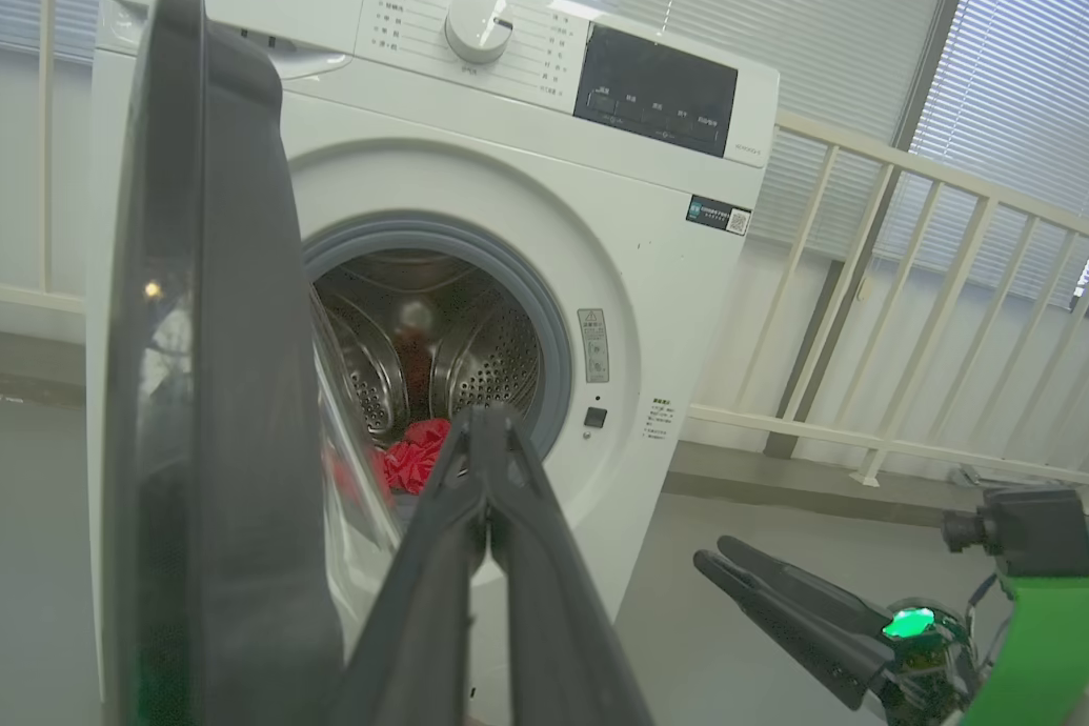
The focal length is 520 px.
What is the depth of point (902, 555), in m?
1.210
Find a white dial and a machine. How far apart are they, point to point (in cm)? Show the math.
White dial: at (479, 24), depth ≈ 40.9 cm
Machine: at (525, 138), depth ≈ 44.2 cm
Offset across the image ≈ 9.0 cm
Depth offset = 44.2 - 40.9 = 3.3 cm
Total distance = sqrt(offset across the image^2 + depth offset^2) = sqrt(9.0^2 + 3.3^2) = 9.6 cm
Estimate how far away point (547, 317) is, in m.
0.499
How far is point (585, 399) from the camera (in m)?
0.529
